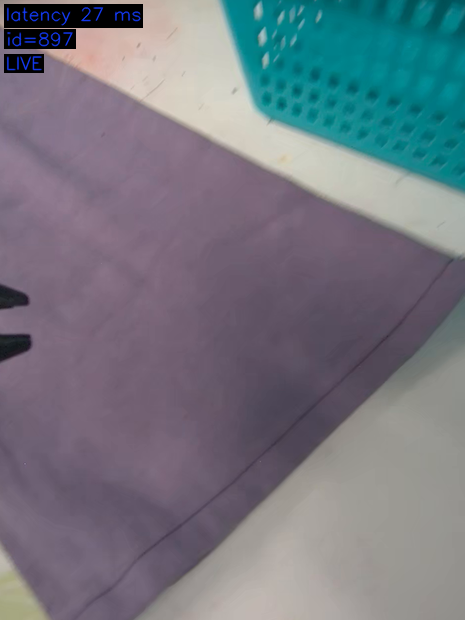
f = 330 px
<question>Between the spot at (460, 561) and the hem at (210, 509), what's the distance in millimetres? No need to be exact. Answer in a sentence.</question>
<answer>The distance separating the spot at (460, 561) and the hem at (210, 509) is roughly 95 millimeters.</answer>
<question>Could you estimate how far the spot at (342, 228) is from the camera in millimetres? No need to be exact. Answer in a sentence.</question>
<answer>The depth of the spot at (342, 228) is 204 millimeters.</answer>
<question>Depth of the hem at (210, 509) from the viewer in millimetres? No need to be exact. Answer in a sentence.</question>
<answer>The distance between the camera and the hem at (210, 509) comes out to 148 millimeters.</answer>
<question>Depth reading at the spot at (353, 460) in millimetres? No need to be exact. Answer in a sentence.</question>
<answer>Measured from the camera, the spot at (353, 460) is 155 millimeters away.</answer>
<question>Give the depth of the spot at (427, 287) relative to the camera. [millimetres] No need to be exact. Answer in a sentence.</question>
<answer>Along the camera's viewing axis, the spot at (427, 287) is 185 millimeters out.</answer>
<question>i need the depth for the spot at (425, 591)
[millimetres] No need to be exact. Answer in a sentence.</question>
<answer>The distance from the camera to the spot at (425, 591) is 136 millimeters.</answer>
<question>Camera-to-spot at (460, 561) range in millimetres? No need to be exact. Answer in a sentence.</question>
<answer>The distance between the camera and the spot at (460, 561) comes out to 139 millimeters.</answer>
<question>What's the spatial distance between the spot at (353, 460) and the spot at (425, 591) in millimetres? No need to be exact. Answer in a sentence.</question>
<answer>A straight line from the spot at (353, 460) to the spot at (425, 591) would be 51 millimeters long.</answer>
